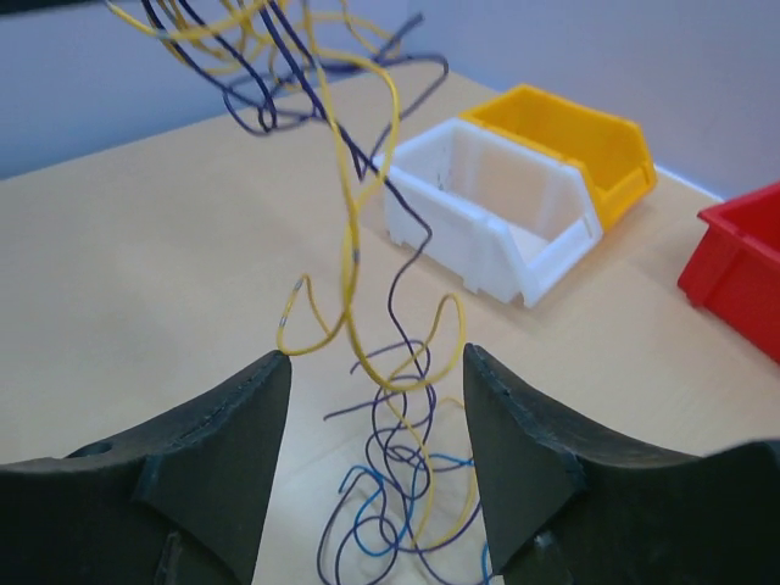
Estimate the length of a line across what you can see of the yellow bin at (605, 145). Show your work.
True span ≈ 18.3 cm
Edge pixels: (510, 90), (644, 195)
Span in the image = √((644 - 510)² + (195 - 90)²) = 170 px
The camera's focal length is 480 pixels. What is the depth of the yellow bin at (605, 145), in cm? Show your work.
Depth = focal length · true span / span in the image = 480 · 18.3 / 170 = 51.7 cm
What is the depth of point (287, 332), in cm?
38.8
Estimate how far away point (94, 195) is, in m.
0.520
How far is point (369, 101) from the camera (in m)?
0.687
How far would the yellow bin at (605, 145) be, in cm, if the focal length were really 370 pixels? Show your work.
Depth = focal length · true span / span in the image = 370 · 18.3 / 170 = 39.8 cm
